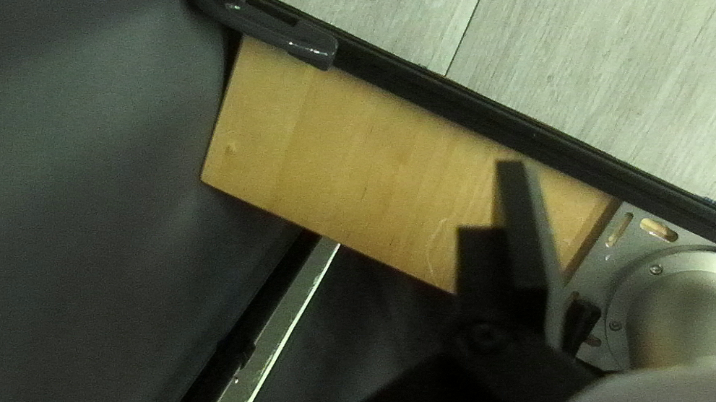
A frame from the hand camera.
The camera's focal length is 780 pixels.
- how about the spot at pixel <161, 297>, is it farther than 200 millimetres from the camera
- yes
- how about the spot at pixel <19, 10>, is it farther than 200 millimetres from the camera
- yes
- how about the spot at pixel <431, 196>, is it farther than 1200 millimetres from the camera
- no
